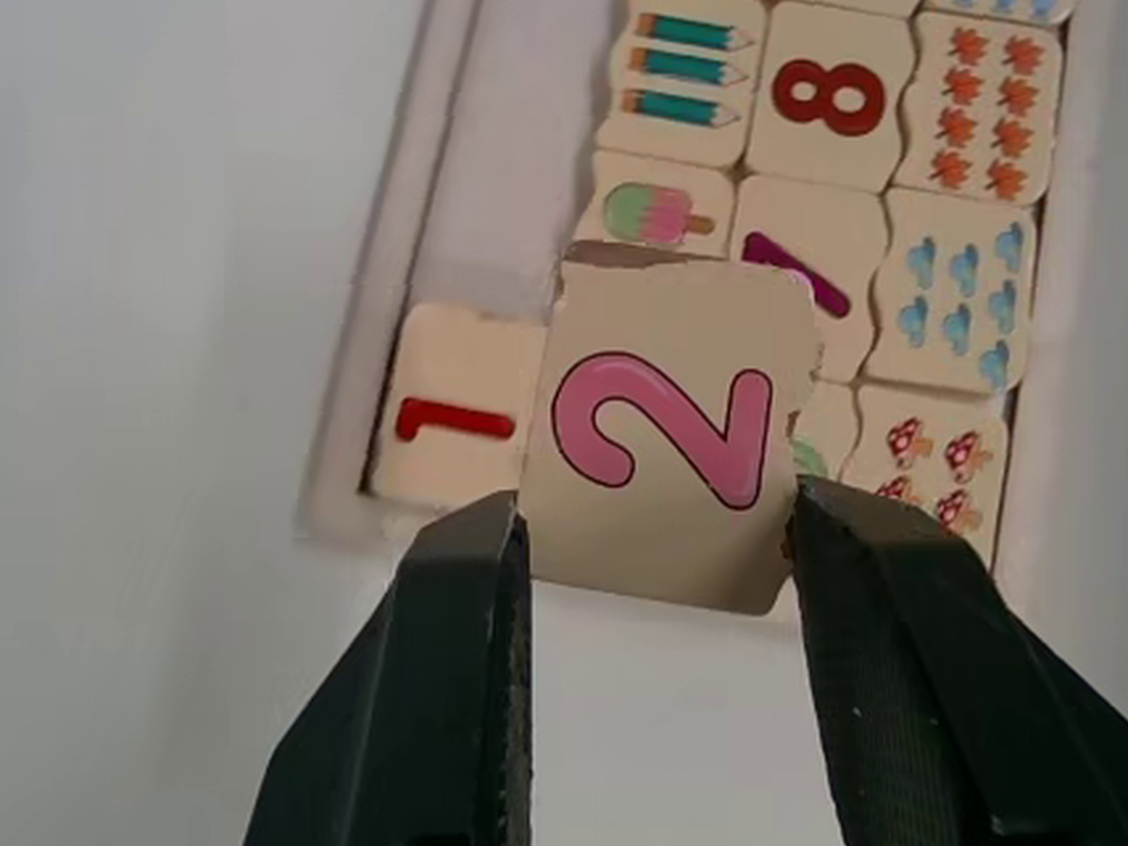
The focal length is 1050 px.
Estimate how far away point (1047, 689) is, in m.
0.07
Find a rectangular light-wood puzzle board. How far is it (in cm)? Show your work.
Position in the image: (776, 22)
Endpoints: (397, 126), (1089, 197)
Span in pixels = sqrt((1089 - 397)^2 + (197 - 126)^2) = 696 px
Real span: about 13.1 cm
Depth = focal length * real span / span in pixels = 1050 * 13.1 / 696 = 19.8 cm
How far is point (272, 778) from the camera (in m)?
0.07
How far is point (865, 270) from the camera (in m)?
0.19
